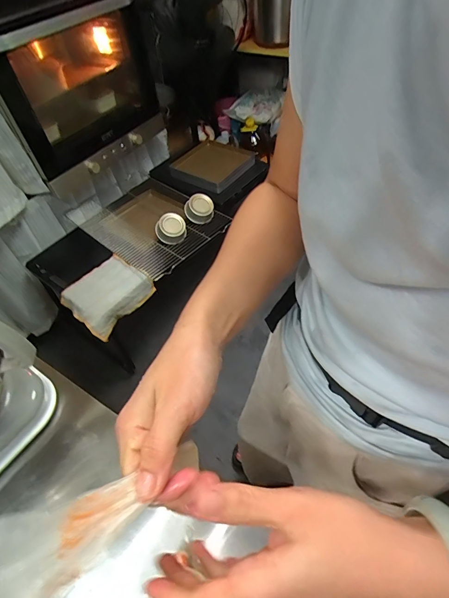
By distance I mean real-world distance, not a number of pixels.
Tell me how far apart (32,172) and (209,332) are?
1423mm

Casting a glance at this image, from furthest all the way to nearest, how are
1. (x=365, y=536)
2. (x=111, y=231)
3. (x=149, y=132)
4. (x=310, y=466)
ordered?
1. (x=149, y=132)
2. (x=111, y=231)
3. (x=310, y=466)
4. (x=365, y=536)

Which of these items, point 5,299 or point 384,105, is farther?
point 5,299

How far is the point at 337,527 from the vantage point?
0.181 meters

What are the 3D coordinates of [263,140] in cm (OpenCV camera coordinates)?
(25.6, -104.9, 229.7)

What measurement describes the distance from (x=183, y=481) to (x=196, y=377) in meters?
0.061

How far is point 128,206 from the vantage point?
5.224 feet

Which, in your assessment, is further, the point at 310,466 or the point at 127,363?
the point at 127,363

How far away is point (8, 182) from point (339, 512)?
1504 mm

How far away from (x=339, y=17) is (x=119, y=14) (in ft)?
5.757

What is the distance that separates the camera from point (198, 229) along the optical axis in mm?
1357

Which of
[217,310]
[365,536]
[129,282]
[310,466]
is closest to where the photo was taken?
[365,536]

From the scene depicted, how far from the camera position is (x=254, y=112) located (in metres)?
2.298

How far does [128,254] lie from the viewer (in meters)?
1.327

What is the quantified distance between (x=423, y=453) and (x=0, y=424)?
0.512 metres

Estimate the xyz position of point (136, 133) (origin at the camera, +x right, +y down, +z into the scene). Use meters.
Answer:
(-0.405, -0.763, 1.600)

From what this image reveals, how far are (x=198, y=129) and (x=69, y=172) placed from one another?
1163 millimetres

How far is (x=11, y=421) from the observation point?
0.485 m

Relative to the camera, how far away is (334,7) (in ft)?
0.647

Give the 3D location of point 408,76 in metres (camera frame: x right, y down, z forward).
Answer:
(0.091, -0.110, 0.172)

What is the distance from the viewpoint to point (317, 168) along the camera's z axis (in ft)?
0.768

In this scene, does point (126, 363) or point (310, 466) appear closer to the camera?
point (310, 466)

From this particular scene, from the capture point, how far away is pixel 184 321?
0.825 feet
